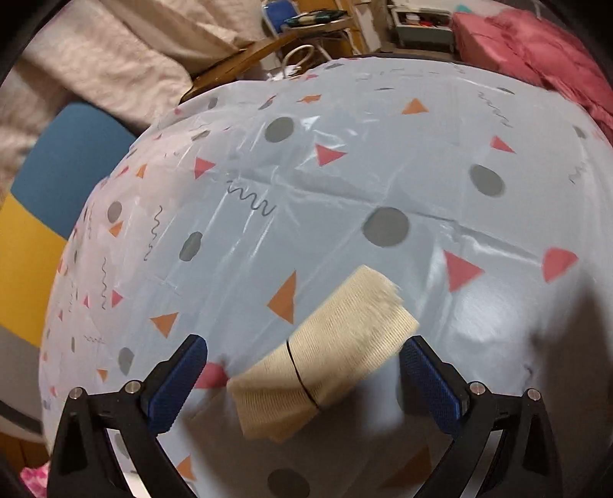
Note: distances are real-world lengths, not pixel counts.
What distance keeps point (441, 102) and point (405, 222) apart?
175mm

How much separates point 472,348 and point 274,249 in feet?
0.48

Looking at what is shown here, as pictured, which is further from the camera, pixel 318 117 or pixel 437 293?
pixel 318 117

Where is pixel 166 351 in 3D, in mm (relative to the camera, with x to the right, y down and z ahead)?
(-117, 71, 166)

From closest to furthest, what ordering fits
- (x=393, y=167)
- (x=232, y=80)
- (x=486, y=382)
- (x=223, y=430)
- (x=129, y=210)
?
(x=486, y=382), (x=223, y=430), (x=393, y=167), (x=129, y=210), (x=232, y=80)

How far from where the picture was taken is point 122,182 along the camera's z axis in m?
0.26

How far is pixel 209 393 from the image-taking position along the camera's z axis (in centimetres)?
14.1

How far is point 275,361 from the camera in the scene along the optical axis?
11.8 centimetres

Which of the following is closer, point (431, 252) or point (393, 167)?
point (431, 252)

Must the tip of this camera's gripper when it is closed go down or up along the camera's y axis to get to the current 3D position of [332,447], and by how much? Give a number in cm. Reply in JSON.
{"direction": "down", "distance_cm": 6.7}

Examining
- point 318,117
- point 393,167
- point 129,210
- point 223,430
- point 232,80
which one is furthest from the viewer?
point 232,80

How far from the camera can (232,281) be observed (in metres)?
0.17

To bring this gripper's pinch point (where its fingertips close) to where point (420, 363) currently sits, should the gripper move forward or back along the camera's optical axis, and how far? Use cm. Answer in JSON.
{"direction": "back", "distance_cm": 4.0}

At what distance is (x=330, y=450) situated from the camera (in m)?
0.10

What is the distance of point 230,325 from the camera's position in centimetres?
15.8

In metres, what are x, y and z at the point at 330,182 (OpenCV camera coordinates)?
(0.021, -0.068, 0.177)

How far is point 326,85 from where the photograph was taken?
24.9 cm

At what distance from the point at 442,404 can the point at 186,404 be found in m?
0.17

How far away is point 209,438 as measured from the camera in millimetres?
127

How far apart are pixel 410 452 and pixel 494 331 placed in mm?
82

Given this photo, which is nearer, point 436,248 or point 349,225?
point 436,248

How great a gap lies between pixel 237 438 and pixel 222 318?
0.287ft

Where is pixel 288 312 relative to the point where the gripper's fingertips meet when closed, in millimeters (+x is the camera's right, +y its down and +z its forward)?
(-10, -7, 18)

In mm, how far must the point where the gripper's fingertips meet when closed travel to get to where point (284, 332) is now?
19

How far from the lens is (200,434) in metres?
0.13

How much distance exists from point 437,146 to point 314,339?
0.18 m

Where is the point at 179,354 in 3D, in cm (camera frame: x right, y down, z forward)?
(-5.4, 3.7, 8.6)
